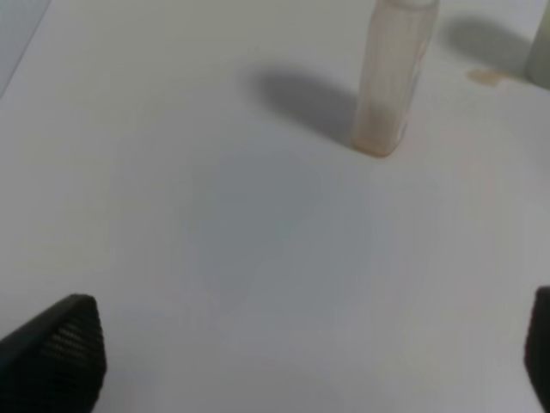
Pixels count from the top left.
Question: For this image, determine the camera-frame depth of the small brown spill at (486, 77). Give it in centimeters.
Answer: 49.9

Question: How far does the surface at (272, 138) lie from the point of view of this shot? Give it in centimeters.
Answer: 44.9

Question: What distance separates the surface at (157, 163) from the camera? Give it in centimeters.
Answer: 43.1

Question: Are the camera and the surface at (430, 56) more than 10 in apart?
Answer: Yes

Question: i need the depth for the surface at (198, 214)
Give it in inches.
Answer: 15.6

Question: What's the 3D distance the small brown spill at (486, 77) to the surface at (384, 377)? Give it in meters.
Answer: 0.320

